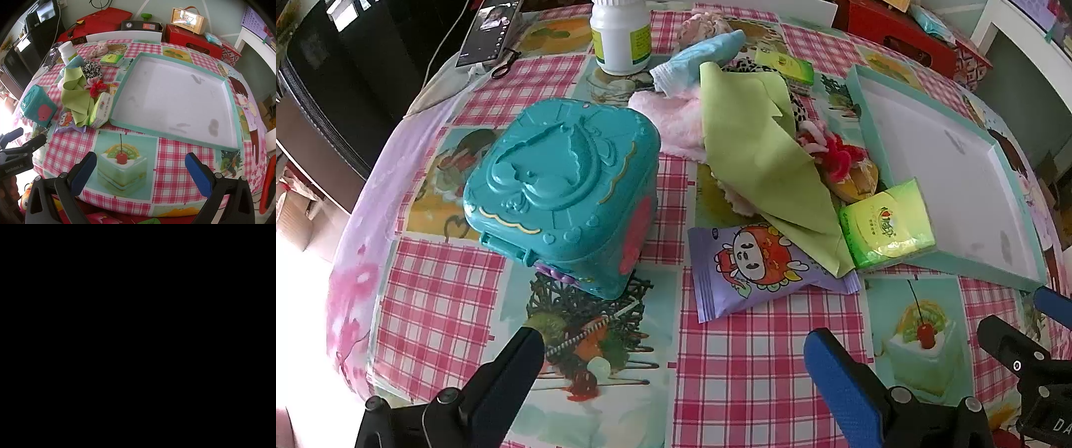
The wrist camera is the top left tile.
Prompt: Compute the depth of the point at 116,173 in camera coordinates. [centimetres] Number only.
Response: 16.2

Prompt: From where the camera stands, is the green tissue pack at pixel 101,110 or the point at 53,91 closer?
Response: green tissue pack at pixel 101,110

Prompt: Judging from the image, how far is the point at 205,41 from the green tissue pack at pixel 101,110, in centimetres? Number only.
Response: 61.8

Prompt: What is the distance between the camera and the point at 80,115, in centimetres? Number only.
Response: 18.9

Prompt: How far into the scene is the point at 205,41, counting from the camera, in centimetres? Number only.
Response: 36.5

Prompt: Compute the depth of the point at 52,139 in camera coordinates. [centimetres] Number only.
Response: 18.6

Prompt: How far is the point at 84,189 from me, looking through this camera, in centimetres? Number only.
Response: 14.2

